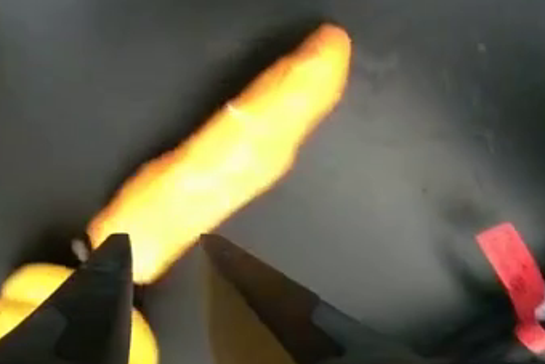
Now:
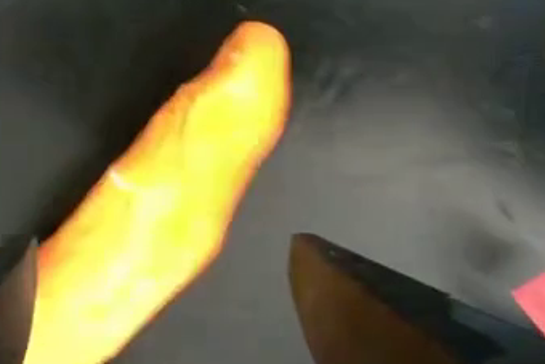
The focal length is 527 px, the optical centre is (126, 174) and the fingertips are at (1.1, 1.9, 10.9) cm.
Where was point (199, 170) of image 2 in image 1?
[287, 115]
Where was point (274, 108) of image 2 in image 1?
[339, 80]
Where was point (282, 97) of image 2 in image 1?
[345, 74]
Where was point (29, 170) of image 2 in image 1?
[153, 103]
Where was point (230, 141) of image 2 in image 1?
[309, 100]
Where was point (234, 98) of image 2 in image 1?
[316, 72]
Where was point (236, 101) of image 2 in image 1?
[317, 74]
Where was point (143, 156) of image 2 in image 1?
[250, 99]
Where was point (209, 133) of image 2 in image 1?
[296, 92]
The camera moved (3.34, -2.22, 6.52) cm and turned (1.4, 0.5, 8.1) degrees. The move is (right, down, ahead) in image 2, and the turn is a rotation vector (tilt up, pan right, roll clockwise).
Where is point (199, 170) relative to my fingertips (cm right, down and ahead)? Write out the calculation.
Same point in image 1: (287, 115)
Lens distortion: small
Without the rotation = (287, 115) rotated by (-1.4, -0.5, -8.1) degrees = (273, 106)
Shift in x = 273 - 199 = 74 px
Pixels from centre = 273 - 126 = 147 px
Depth = (focal length · move right - pixels from centre · move ahead) / shift = (527 · 3.34 - 147 · 6.52) / 74 = (1760.18 - 958.44) / 74 = 801.74 / 74 = 10.8 cm
Right of the camera = (x - centre x) · depth / focal length = (199 - 126) · 10.8 / 527 = 1.5 cm
Down from the camera = (y - centre y) · depth / focal length = (170 - 174) · 10.8 / 527 = -0.1 cm
From the fingertips = (right, down, depth) - fingertips = (1.5, -0.1, 10.8) - (1.1, 1.9, 10.9) = (0.4, -2.0, -0.1) cm
Would the fingertips close on that exact spot? no
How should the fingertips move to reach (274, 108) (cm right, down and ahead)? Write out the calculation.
Same point in image 1: (339, 80)
Lens distortion: small
Without the rotation = (339, 80) rotated by (-1.4, -0.5, -8.1) degrees = (318, 65)
Shift in x = 318 - 274 = 44 px
Pixels from centre = 318 - 126 = 192 px
Depth = (focal length · move right - pixels from centre · move ahead) / shift = (527 · 3.34 - 192 · 6.52) / 44 = (1760.18 - 1251.84) / 44 = 508.34 / 44 = 11.6 cm
Right of the camera = (x - centre x) · depth / focal length = (274 - 126) · 11.6 / 527 = 3.3 cm
Down from the camera = (y - centre y) · depth / focal length = (108 - 174) · 11.6 / 527 = -1.5 cm
From the fingertips = (right, down, depth) - fingertips = (3.3, -1.5, 11.6) - (1.1, 1.9, 10.9) = (2.2, -3.4, 0.7) cm
Would the fingertips close on that exact spot? no
